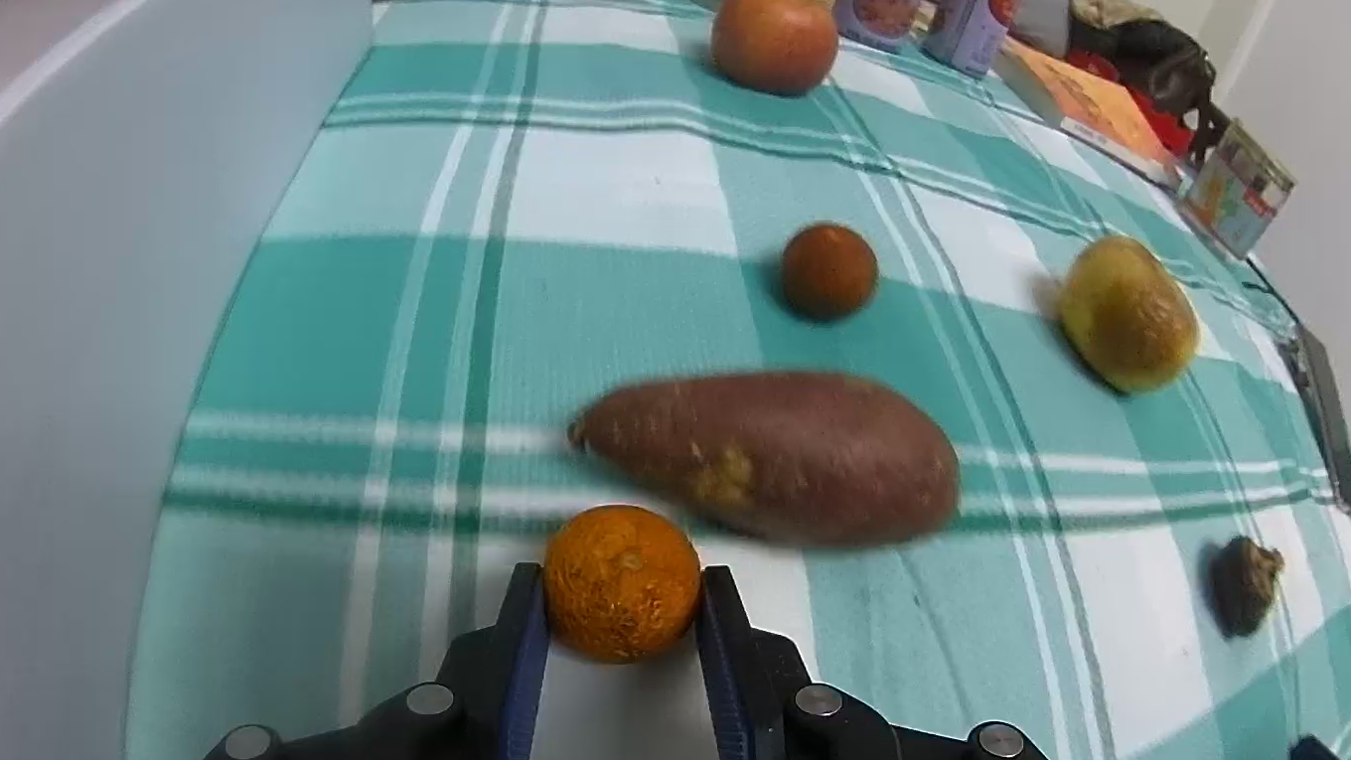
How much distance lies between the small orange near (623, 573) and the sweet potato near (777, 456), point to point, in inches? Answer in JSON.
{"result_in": 1.5}
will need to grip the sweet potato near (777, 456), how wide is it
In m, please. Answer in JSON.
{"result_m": 0.035}
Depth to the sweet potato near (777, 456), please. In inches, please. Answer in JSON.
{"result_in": 4.7}
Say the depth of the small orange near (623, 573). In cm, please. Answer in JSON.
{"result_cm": 10.5}
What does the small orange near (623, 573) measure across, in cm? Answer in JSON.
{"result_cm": 2.9}
